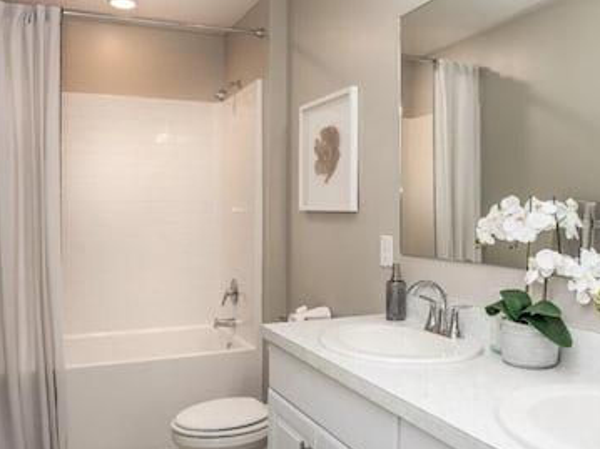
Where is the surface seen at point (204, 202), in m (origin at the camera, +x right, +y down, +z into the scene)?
(-0.69, -0.16, 4.03)

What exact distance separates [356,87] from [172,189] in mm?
1951

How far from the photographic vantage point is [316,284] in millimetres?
2789

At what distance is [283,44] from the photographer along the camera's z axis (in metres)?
3.08

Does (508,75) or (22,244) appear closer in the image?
(508,75)

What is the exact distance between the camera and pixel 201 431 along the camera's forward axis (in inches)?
92.4

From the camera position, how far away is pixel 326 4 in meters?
2.66

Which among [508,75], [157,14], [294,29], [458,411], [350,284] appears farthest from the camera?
[157,14]

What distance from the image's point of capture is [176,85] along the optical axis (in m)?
3.91

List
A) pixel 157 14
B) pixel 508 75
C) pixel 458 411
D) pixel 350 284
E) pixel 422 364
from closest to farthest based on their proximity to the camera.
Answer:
pixel 458 411, pixel 422 364, pixel 508 75, pixel 350 284, pixel 157 14

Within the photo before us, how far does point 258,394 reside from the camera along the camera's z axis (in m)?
3.21

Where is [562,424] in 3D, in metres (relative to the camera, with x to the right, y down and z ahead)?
(0.54, 0.41, 1.17)

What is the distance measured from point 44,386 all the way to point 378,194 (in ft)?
6.16

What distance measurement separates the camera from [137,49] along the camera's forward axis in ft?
12.4

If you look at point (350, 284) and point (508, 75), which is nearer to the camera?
point (508, 75)

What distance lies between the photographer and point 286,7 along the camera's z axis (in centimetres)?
309

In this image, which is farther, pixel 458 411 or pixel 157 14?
pixel 157 14

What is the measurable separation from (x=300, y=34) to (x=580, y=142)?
1826mm

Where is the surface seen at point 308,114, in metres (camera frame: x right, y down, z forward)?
(0.04, -0.55, 2.82)

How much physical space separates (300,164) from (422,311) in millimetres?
1167

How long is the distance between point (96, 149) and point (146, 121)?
389 millimetres

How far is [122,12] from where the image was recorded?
3571mm

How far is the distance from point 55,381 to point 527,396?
2.37 meters
